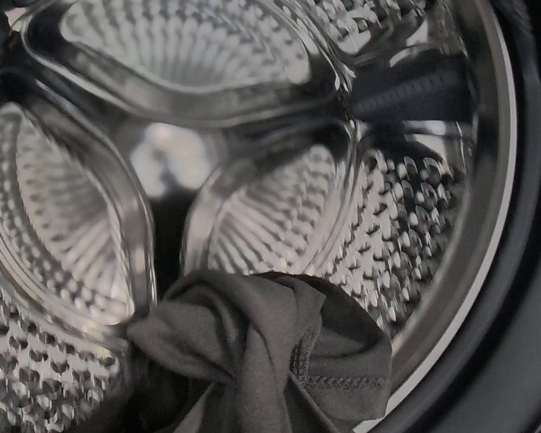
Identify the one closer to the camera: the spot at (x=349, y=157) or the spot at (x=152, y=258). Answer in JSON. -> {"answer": "spot at (x=152, y=258)"}
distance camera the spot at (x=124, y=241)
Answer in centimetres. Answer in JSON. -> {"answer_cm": 21}
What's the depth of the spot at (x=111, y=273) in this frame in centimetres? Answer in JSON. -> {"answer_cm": 21}
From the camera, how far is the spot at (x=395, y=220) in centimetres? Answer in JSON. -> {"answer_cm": 23}
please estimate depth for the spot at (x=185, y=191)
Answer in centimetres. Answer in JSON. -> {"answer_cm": 21}
